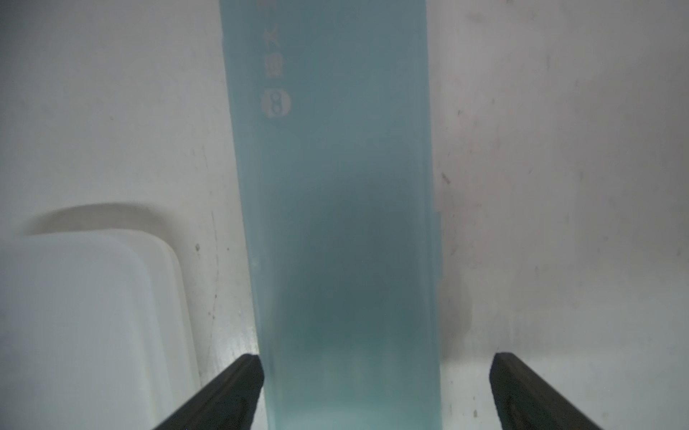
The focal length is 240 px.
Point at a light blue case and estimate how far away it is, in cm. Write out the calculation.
Position in the image: (326, 63)
Endpoints: (243, 220), (432, 208)
Size in the image = sqrt((432 - 243)^2 + (220 - 208)^2) = 189 px
Physical size: about 8.3 cm
Depth = focal length * physical size / size in the image = 240 * 8.3 / 189 = 10.5 cm
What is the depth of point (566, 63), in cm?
10.0
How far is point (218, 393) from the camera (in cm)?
7.3
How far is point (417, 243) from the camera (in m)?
0.11
